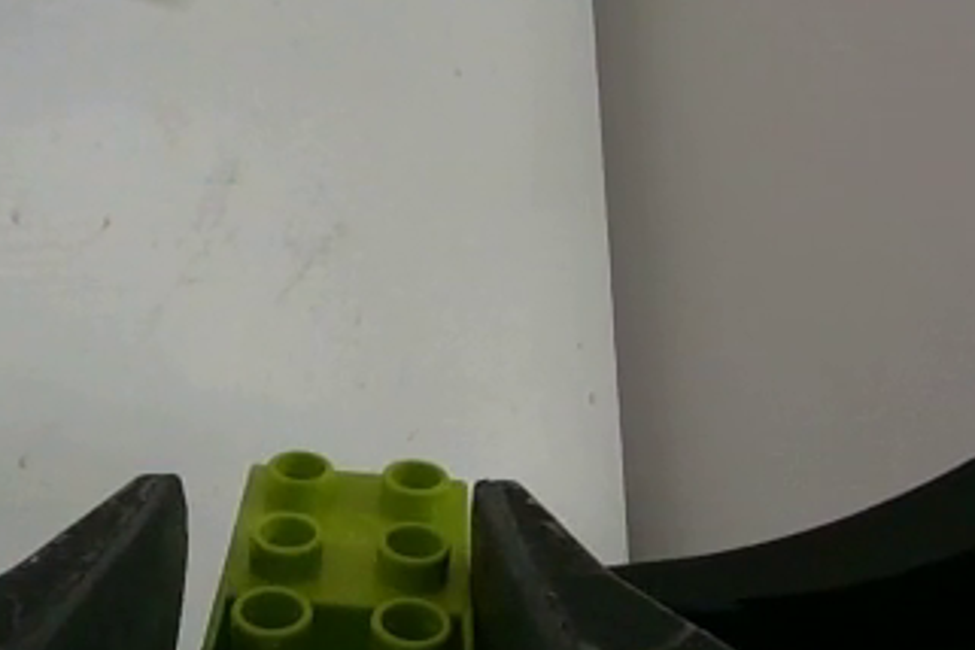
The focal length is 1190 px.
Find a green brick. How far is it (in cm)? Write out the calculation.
Pixel: (338, 645)
Endpoints: (208, 636), (472, 636)
Apparent span = 472 - 208 = 264 px
Actual span ~ 3.2 cm
Distance from the camera = focal length * actual span / apparent span = 1190 * 3.2 / 264 = 14.4 cm
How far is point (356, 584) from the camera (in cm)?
14.8
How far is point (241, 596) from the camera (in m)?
0.142
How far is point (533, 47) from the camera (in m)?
0.595
